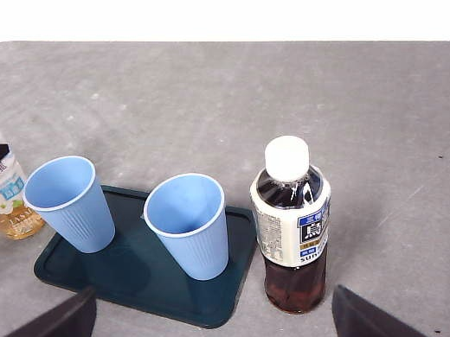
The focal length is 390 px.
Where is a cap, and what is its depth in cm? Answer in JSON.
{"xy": [286, 153], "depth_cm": 27.3}
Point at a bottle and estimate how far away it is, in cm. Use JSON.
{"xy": [290, 190], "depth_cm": 28.5}
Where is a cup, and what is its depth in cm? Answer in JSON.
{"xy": [63, 190], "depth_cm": 48.4}
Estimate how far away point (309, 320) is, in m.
0.41
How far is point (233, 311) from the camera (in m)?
0.43
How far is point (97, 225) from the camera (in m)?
0.47
